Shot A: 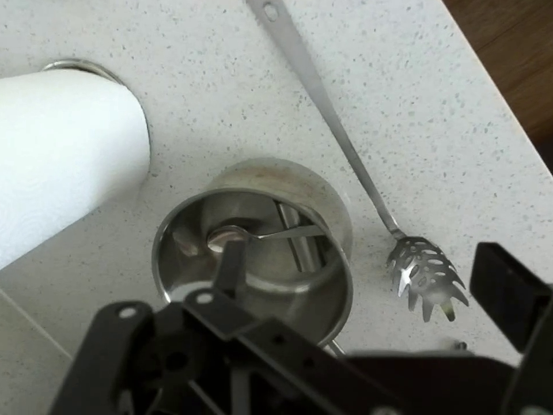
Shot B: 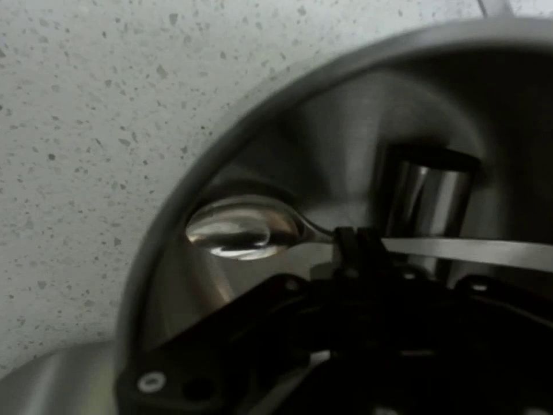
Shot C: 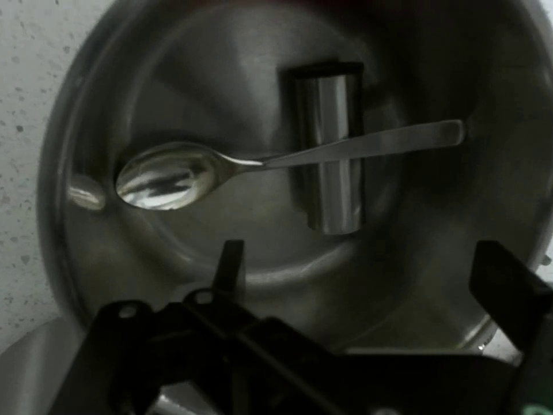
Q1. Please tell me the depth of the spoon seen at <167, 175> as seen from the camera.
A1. Measured from the camera, the spoon seen at <167, 175> is 195 mm away.

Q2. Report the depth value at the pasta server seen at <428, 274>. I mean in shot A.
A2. The depth of the pasta server seen at <428, 274> is 384 mm.

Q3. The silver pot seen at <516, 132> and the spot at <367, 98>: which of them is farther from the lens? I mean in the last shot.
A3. Comparing the silver pot seen at <516, 132> with the spot at <367, 98>, the object at greater depth is the spot at <367, 98>.

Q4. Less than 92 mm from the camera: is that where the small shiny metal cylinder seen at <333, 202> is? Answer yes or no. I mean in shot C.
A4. No

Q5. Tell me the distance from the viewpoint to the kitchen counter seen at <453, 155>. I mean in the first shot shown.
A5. The estimated depth of the kitchen counter seen at <453, 155> from the camera is 369 mm.

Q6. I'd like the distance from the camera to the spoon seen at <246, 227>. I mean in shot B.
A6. The z-distance from the camera to the spoon seen at <246, 227> is 187 mm.

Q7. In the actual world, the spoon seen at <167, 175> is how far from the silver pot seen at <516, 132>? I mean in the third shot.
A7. A straight line from the spoon seen at <167, 175> to the silver pot seen at <516, 132> would be 158 mm long.

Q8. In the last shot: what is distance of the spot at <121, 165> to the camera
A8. The spot at <121, 165> sits 203 mm from the camera.

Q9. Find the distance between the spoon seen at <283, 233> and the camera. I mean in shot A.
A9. From where the picture was taken, the spoon seen at <283, 233> is about 402 mm away.

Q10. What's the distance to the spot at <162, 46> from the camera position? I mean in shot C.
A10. The image puts the spot at <162, 46> at a depth of 191 mm.

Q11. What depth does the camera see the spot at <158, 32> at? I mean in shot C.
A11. The spot at <158, 32> sits 187 mm from the camera.

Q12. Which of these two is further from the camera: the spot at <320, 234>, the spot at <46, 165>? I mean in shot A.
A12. Seen from the camera, of the spot at <320, 234> and the spot at <46, 165> the further one is the spot at <320, 234>.

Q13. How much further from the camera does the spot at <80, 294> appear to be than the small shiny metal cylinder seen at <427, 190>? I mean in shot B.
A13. Along the viewing axis, the spot at <80, 294> lies beyond the small shiny metal cylinder seen at <427, 190> by 34 mm.

